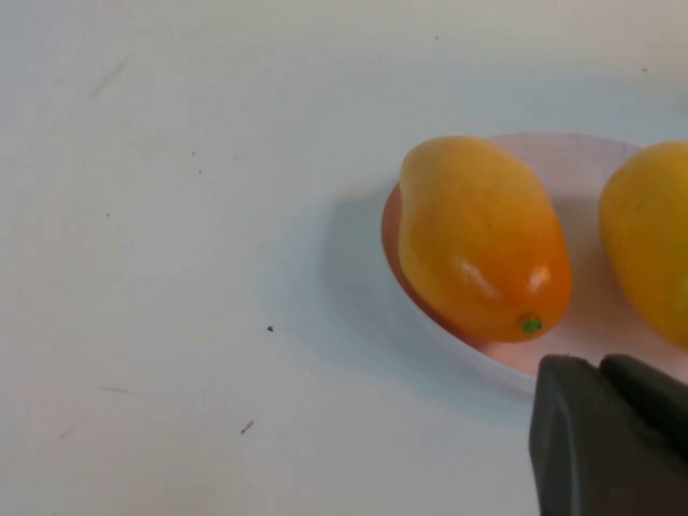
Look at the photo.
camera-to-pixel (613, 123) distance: 15.9 inches.
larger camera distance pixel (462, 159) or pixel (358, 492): Pixel (462, 159).
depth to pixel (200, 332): 11.3 inches.
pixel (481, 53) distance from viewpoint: 19.0 inches.
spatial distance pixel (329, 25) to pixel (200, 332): 13.3 inches.
